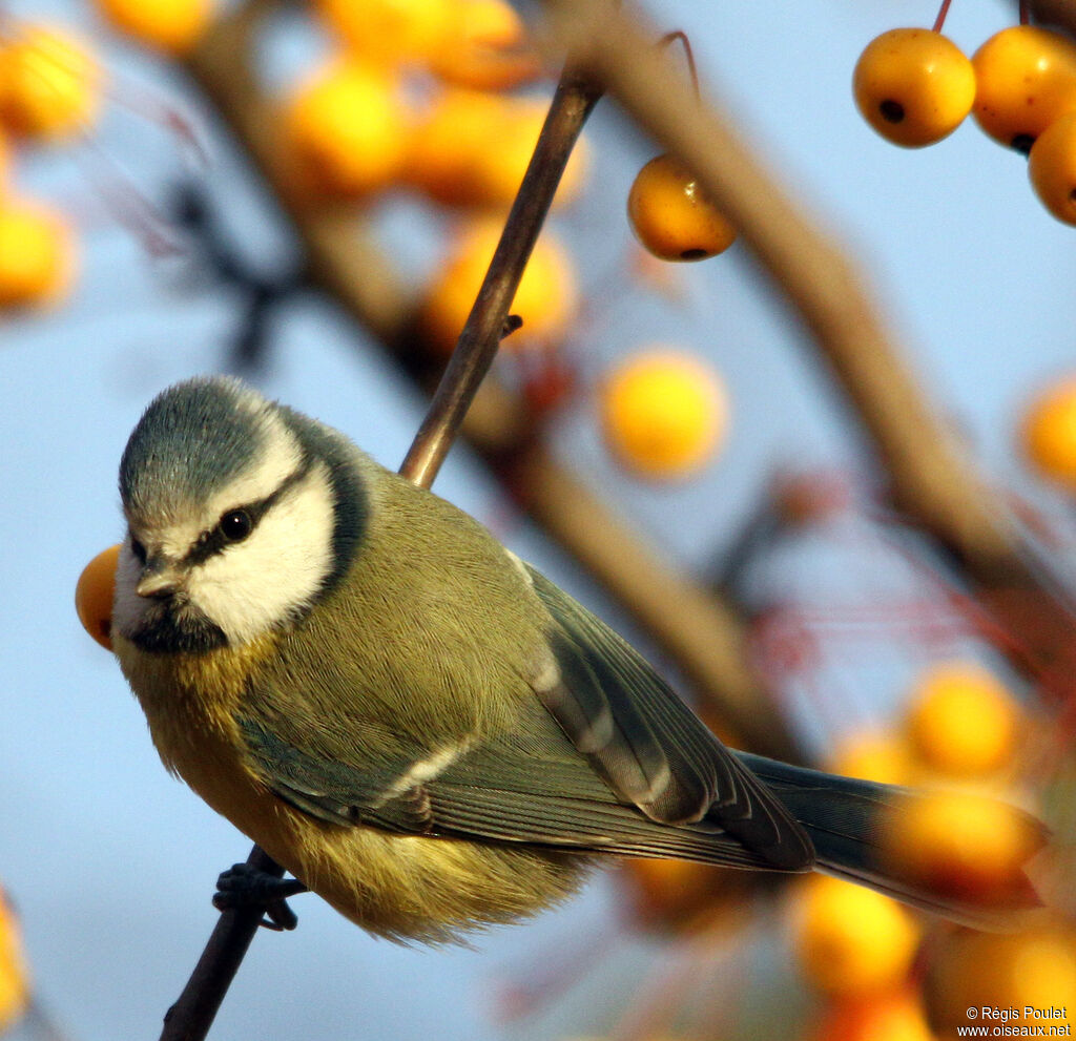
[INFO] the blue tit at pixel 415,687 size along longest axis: 108 millimetres
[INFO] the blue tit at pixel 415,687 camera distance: 228 millimetres
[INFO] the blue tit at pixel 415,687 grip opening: 45 millimetres
